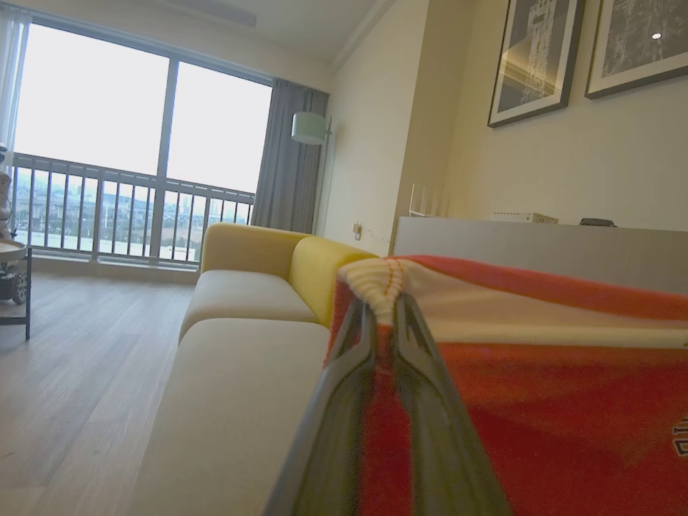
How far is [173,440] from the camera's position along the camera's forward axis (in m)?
0.671

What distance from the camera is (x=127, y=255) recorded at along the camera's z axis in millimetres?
3558

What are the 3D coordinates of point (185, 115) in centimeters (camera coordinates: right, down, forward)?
(-152.7, -139.4, 361.3)

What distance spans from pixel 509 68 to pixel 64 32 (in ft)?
12.559

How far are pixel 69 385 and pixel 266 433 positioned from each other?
1.244 m

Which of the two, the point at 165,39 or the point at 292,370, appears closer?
the point at 292,370

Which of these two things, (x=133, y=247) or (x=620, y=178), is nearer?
(x=620, y=178)

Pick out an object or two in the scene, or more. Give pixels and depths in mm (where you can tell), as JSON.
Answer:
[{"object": "sofa", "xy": [237, 402], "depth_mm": 809}, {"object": "red garment", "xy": [604, 423]}]

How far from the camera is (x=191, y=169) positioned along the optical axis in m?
3.665

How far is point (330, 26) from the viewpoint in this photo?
10.101ft

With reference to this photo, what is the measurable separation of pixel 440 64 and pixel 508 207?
36.74 inches

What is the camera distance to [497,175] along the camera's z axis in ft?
5.154

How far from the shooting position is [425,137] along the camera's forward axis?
6.235 feet

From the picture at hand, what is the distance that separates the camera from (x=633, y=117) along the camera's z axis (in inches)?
39.86

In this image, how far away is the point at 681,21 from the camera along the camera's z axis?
885 millimetres

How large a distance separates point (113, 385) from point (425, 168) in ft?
5.880

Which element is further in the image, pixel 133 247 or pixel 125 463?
pixel 133 247

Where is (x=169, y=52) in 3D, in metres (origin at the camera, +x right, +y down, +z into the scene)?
(-1.637, -1.941, 3.500)
